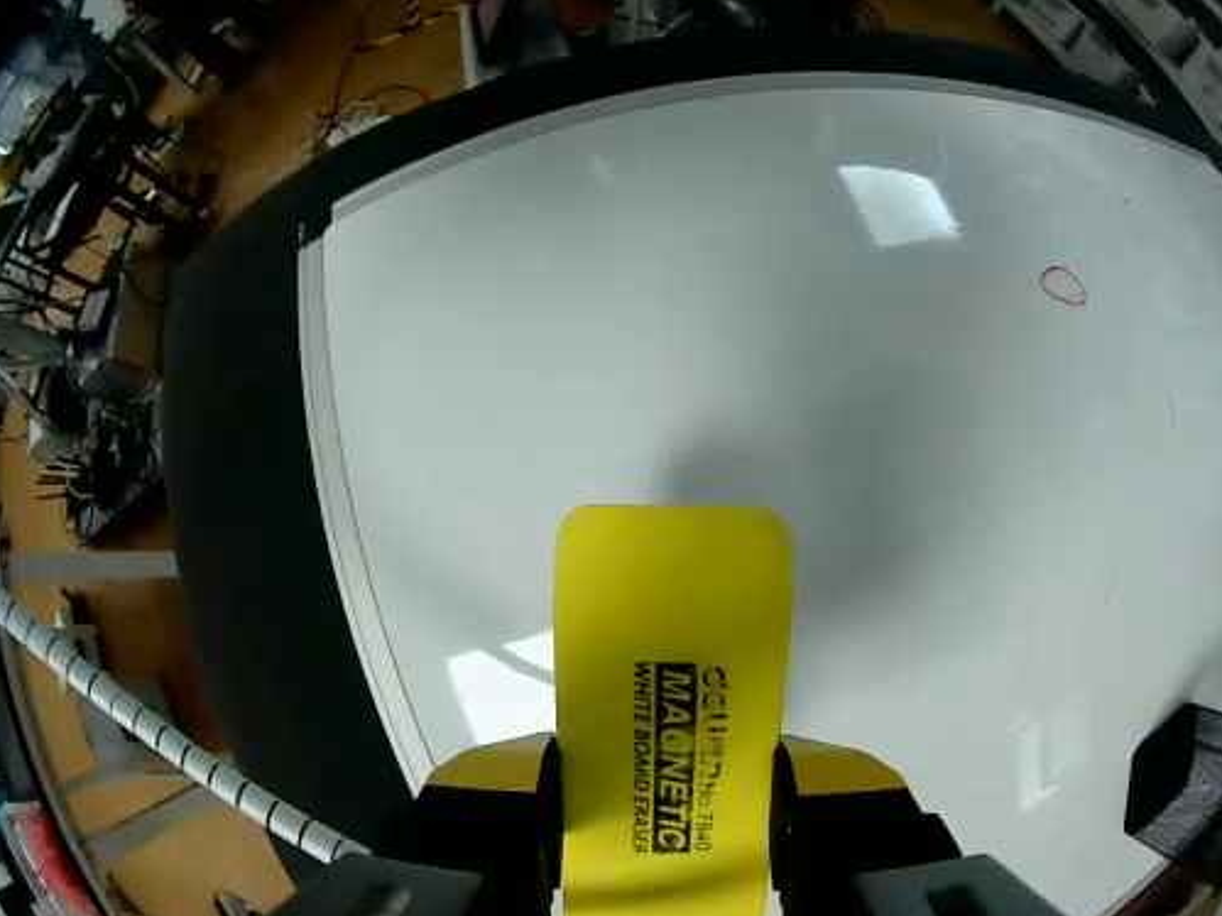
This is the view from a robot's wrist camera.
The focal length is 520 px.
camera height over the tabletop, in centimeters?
approximately 19 cm
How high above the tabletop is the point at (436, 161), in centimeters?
approximately 0 cm
